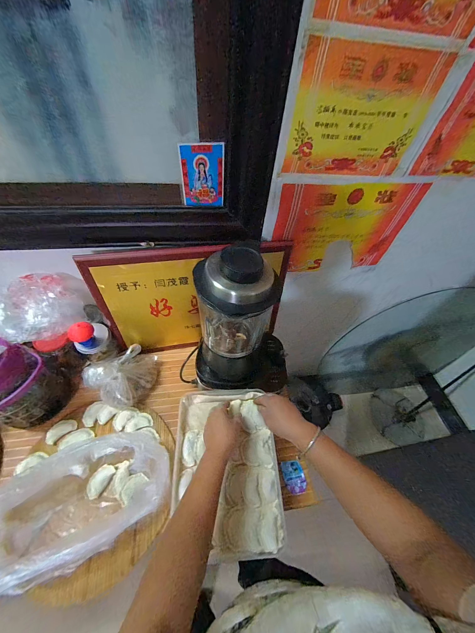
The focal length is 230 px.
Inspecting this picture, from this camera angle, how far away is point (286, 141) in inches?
16.34

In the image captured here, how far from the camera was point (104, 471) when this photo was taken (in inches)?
20.61

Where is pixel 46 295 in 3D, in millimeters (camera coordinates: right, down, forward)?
(-426, -48, 513)

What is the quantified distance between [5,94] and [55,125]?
0.192ft

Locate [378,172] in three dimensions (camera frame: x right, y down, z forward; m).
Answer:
(0.295, -0.301, 0.480)

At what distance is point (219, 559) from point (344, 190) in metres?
0.758

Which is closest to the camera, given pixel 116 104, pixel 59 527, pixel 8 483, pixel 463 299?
pixel 116 104

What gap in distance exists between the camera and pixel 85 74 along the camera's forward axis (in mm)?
320

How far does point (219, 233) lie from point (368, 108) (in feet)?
1.118

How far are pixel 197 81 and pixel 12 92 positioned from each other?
26.1 cm

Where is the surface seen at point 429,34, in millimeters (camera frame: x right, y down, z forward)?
(278, -409, 332)

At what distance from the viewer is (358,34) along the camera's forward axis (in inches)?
12.75

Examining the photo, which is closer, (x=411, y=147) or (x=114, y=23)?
(x=114, y=23)

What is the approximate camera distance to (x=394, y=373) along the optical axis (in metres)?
1.476

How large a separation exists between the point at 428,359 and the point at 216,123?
1605mm

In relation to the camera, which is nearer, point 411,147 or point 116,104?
point 116,104

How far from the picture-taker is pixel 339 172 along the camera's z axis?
46.8cm

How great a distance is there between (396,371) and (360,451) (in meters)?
0.570

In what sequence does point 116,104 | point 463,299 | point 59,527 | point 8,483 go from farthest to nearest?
point 463,299, point 59,527, point 8,483, point 116,104

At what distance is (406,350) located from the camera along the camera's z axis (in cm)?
141.4

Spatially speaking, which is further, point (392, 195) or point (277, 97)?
point (392, 195)

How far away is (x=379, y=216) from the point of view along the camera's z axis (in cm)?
56.1

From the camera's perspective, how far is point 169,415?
2.074 ft
